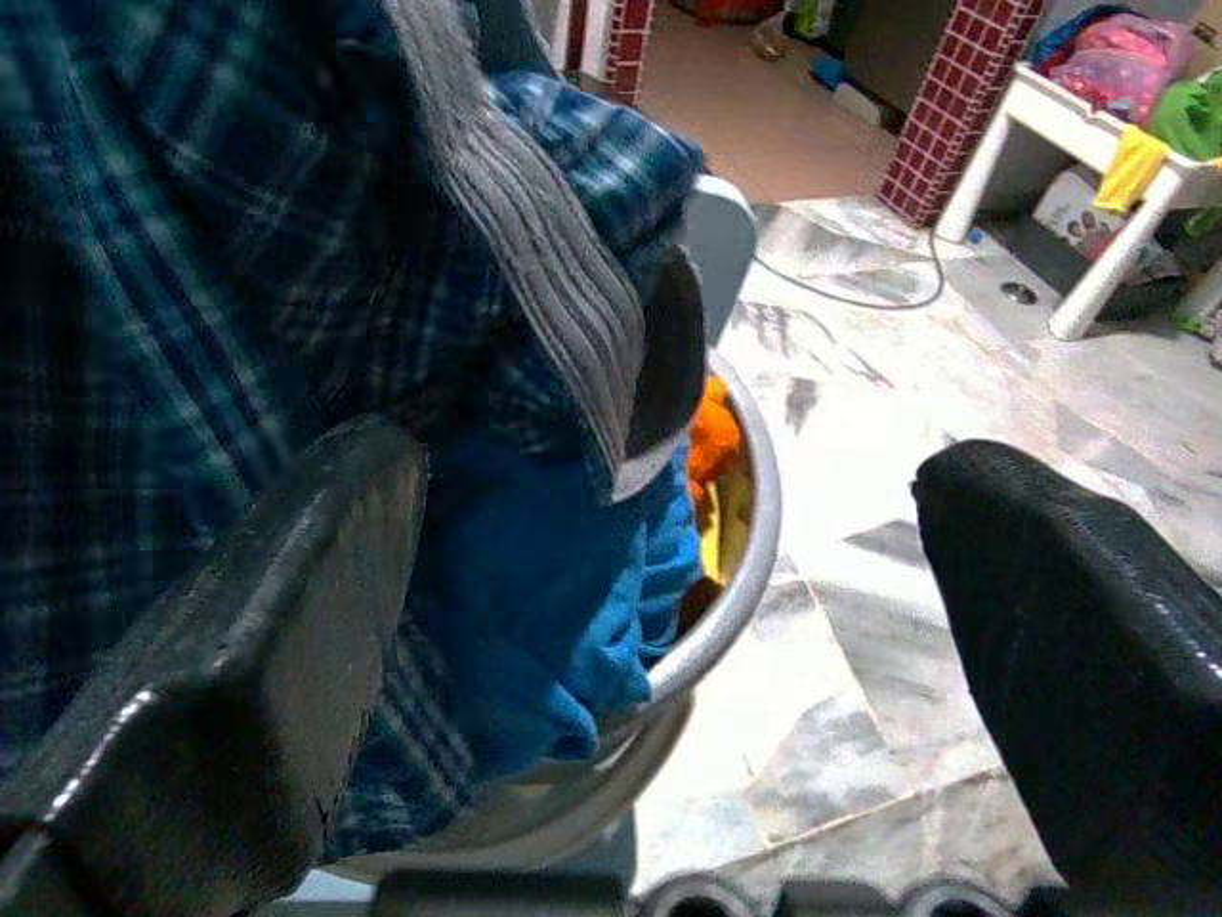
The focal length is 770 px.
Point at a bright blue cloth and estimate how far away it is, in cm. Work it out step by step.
Position in the image: (548, 591)
Edges: (540, 756), (566, 457)
Span in pixels = √((566 − 540)² + (756 − 457)²) = 300 px
True span ≈ 9.6 cm
Distance from the camera = focal length × true span ÷ span in pixels = 770 × 9.6 ÷ 300 = 24.6 cm
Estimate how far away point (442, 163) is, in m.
0.14
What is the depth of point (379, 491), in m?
0.08
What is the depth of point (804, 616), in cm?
104.7
